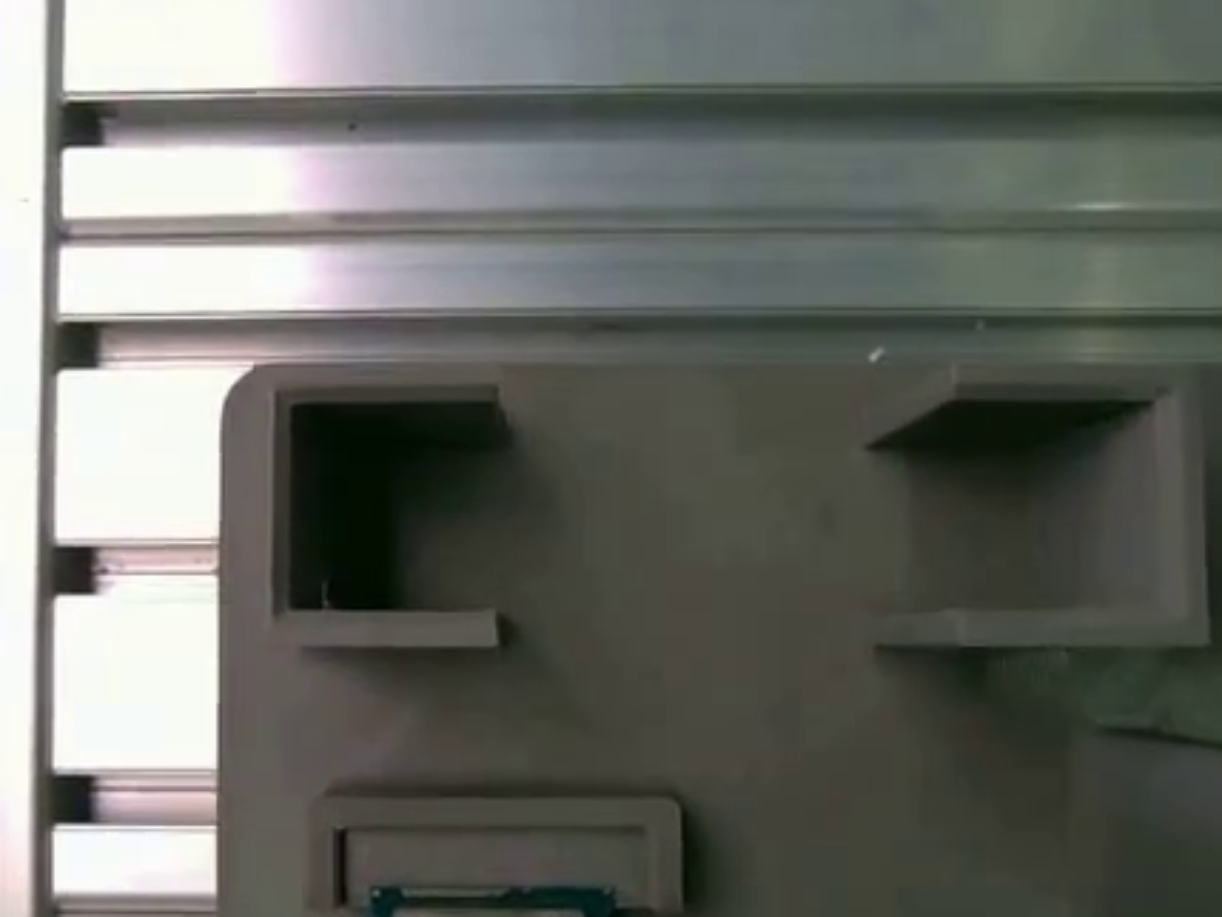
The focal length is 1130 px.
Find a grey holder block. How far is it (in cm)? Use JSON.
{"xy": [1049, 479], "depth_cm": 17.7}
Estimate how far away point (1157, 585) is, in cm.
15.0
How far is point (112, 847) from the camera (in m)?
0.20
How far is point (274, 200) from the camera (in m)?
0.20
